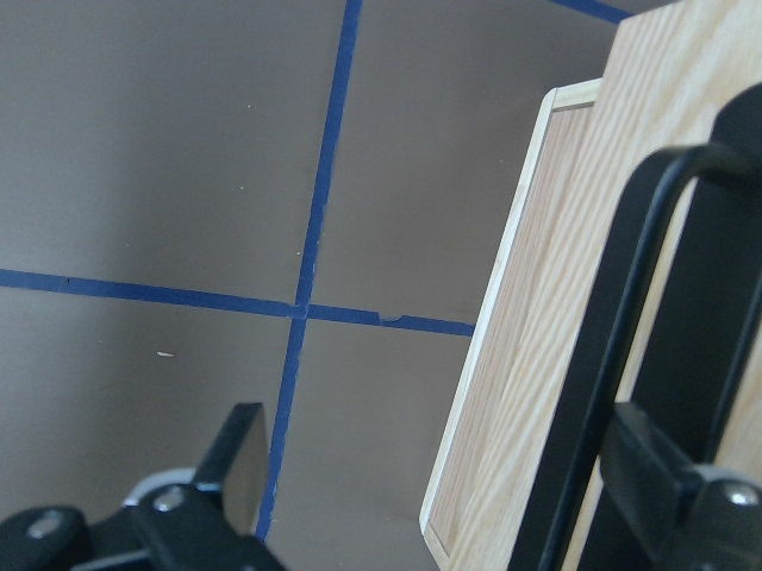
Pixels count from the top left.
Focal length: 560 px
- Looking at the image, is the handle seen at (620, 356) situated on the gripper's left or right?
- Right.
